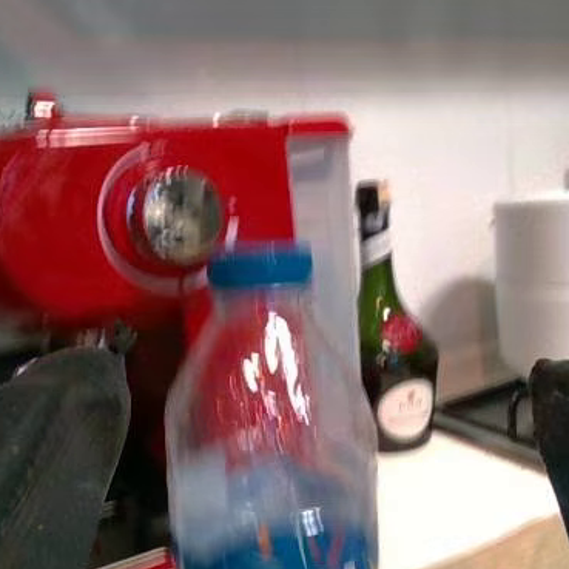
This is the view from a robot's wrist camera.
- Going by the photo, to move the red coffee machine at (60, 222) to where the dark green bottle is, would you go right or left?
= right
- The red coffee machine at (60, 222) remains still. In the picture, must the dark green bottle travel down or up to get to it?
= up
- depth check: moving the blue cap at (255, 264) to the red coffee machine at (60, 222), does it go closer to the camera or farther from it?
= farther
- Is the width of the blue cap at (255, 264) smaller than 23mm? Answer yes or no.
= yes
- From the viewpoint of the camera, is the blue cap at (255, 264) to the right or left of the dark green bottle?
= left
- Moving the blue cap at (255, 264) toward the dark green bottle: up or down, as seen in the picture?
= down
